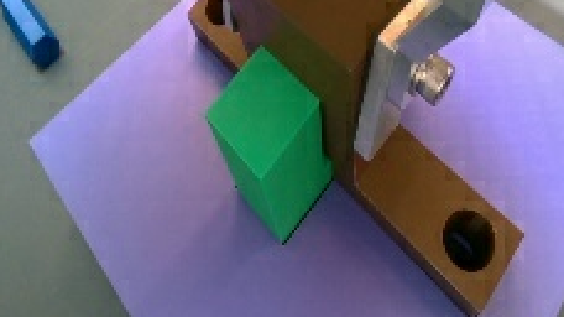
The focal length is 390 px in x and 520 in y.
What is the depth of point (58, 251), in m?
0.240
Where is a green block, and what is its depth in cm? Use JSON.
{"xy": [265, 125], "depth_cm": 13.8}
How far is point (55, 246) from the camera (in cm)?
24.1
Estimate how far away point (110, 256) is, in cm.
17.8
